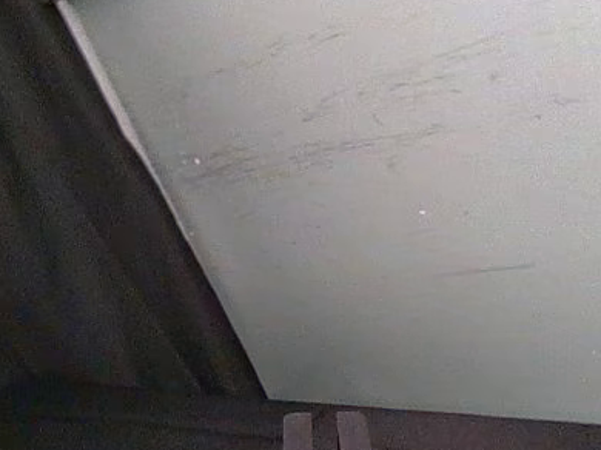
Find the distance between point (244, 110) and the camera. It's roughly 821 mm from the lens.
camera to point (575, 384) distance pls The camera is 775 mm from point (575, 384).
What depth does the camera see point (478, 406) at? I'd say 871 mm.
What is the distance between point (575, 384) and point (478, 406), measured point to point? My estimate is 146 mm.
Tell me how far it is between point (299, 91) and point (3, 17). It comes to 453 mm.
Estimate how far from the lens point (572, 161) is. Approximately 639 mm.
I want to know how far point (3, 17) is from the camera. About 846 mm.
